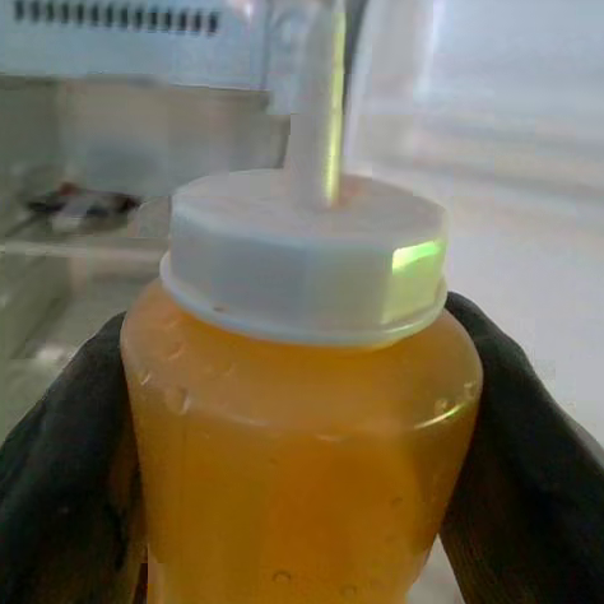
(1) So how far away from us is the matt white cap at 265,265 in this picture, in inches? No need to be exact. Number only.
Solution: 2
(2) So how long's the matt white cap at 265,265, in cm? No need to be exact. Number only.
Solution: 3
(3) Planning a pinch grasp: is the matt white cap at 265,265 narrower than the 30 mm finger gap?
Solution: Yes.
